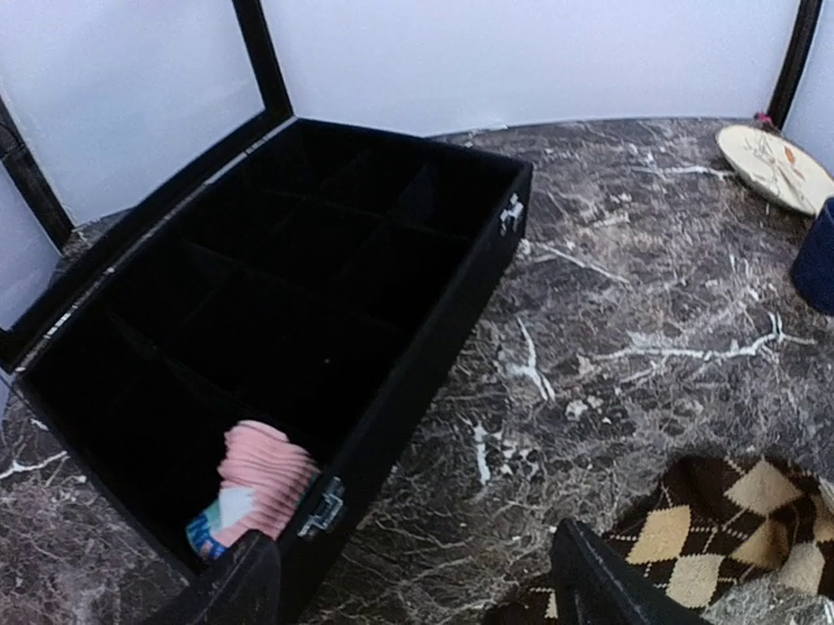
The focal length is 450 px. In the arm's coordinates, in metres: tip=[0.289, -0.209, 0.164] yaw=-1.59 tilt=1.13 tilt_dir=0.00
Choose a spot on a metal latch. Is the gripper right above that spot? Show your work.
Metal latch: pixel (329, 513)
Going straight down, the gripper lands at: (428, 599)
Offset right in the picture ≈ -0.040 m
Offset up in the picture ≈ 0.031 m
Picture right, in the arm's axes = (cos(yaw), sin(yaw)) = (cos(-1.59), sin(-1.59)) = (-0.019, -1.000)
Picture up, in the arm's axes = (-sin(yaw), cos(yaw)) = (1.000, -0.019)
Move = offset right × picture right + offset up × picture up = -0.040 × (-0.019, -1.000) + 0.031 × (1.000, -0.019) = (0.032, 0.039) m
Target = tip + move = (0.289, -0.209) + (0.032, 0.039) = (0.321, -0.170) m
Length of the move = √(0.032² + 0.039²) = 0.050 m
Lined up (within 0.02 m)? 0.050 ≥ 0.02, so no
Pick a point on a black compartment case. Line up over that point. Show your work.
Black compartment case: pixel (302, 293)
Going straight down, the gripper lands at: (428, 599)
Offset right in the picture ≈ -0.073 m
Offset up in the picture ≈ 0.178 m
Picture right, in the arm's axes = (cos(yaw), sin(yaw)) = (cos(-1.59), sin(-1.59)) = (-0.019, -1.000)
Picture up, in the arm's axes = (-sin(yaw), cos(yaw)) = (1.000, -0.019)
Move = offset right × picture right + offset up × picture up = -0.073 × (-0.019, -1.000) + 0.178 × (1.000, -0.019) = (0.179, 0.070) m
Target = tip + move = (0.289, -0.209) + (0.179, 0.070) = (0.468, -0.139) m
Length of the move = √(0.179² + 0.070²) = 0.192 m
Lined up before moving (within 0.02 m)? 0.192 ≥ 0.02, so no
